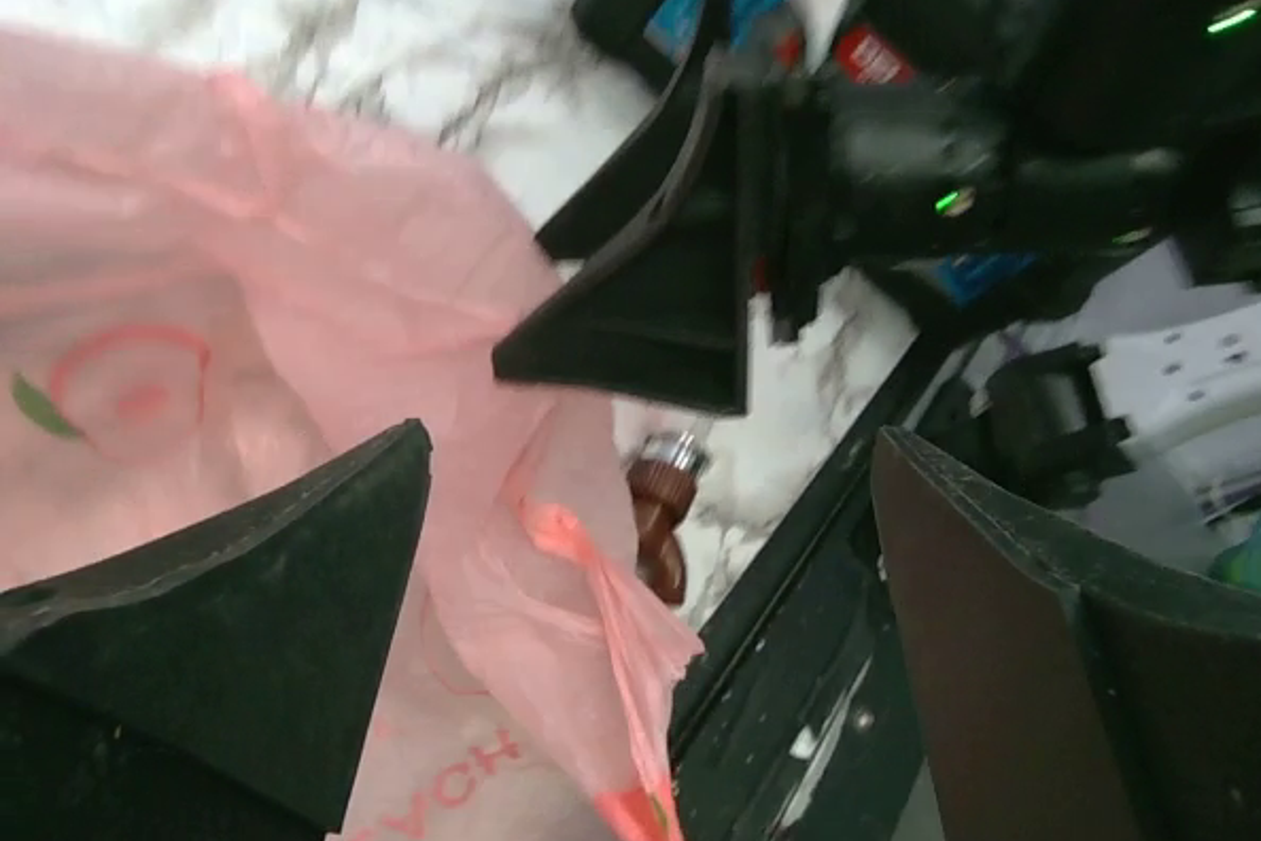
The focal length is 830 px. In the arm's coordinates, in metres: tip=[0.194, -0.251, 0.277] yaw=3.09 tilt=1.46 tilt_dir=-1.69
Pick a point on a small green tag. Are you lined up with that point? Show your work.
Small green tag: pixel (35, 406)
Going straight down, the gripper lands at: (343, 685)
Offset right in the picture ≈ -0.139 m
Offset up in the picture ≈ 0.090 m
Picture right, in the arm's axes = (cos(yaw), sin(yaw)) = (cos(3.09), sin(3.09)) = (-0.999, 0.052)
Picture up, in the arm's axes = (-sin(yaw), cos(yaw)) = (-0.052, -0.999)
Move = offset right × picture right + offset up × picture up = -0.139 × (-0.999, 0.052) + 0.090 × (-0.052, -0.999) = (0.134, -0.097) m
Goal = tip + move = (0.194, -0.251) + (0.134, -0.097) = (0.328, -0.348) m
Distance to move = √(0.134² + (-0.097)²) = 0.165 m
Lined up (within 0.02 m)? 0.165 ≥ 0.02, so no
